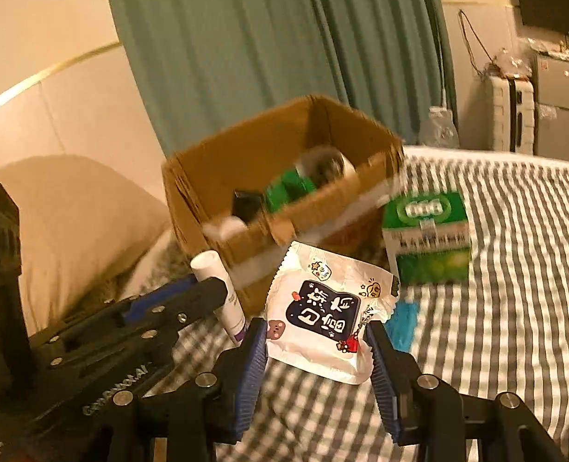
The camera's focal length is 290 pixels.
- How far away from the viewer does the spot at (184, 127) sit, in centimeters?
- Maybe 107.3cm.
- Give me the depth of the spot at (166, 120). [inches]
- Around 39.2in.
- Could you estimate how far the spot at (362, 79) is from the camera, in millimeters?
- 1946mm from the camera.
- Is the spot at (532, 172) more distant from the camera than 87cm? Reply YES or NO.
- NO
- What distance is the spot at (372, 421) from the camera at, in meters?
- Roughly 0.197m.
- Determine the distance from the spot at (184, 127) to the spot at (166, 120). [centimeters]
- About 9.1cm.
